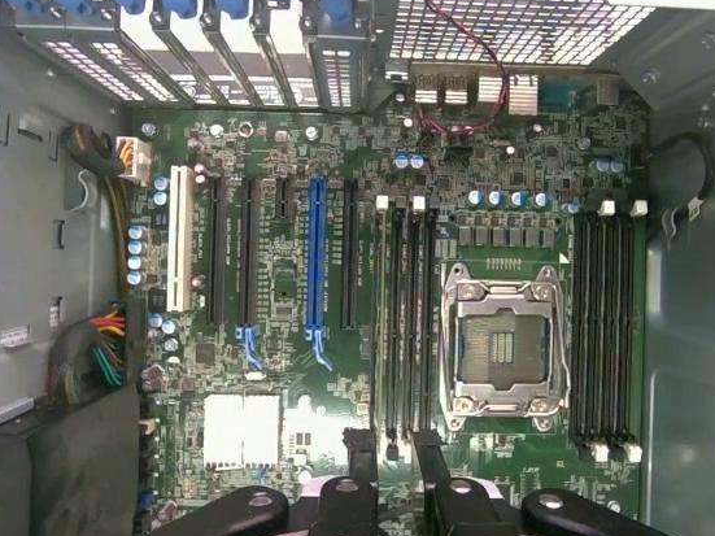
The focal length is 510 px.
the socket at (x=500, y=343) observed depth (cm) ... 31.8
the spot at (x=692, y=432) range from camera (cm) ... 27.8
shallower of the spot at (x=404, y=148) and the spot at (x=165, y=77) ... spot at (x=165, y=77)
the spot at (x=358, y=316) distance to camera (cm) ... 32.0
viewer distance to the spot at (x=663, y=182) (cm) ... 30.4
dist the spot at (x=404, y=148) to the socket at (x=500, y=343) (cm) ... 13.6
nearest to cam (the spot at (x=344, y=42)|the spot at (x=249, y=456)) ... spot at (x=344, y=42)
